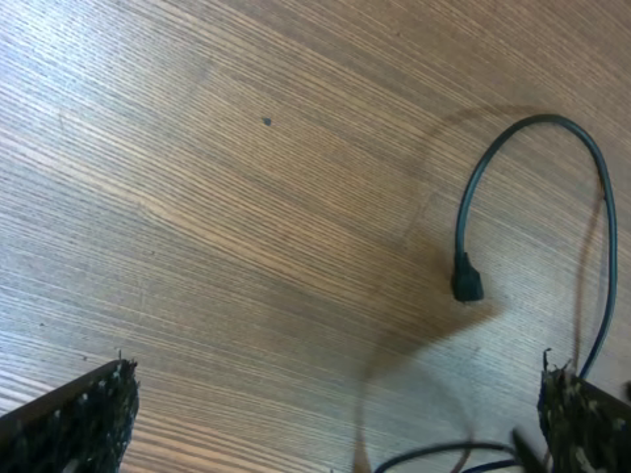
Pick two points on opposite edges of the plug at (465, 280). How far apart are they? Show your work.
Real size ≈ 3.7 cm
Edges: (461, 254), (469, 301)
Size in the image = sqrt((469 - 461)^2 + (301 - 254)^2) = 48 px
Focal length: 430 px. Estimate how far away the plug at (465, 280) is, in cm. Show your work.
Depth = focal length * real size / size in the image = 430 * 3.7 / 48 = 33.1 cm
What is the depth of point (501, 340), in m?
0.342
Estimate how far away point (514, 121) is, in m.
0.304
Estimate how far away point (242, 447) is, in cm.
30.4
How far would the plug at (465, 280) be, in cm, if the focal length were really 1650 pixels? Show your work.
Depth = focal length * real size / size in the image = 1650 * 3.7 / 48 = 127.2 cm
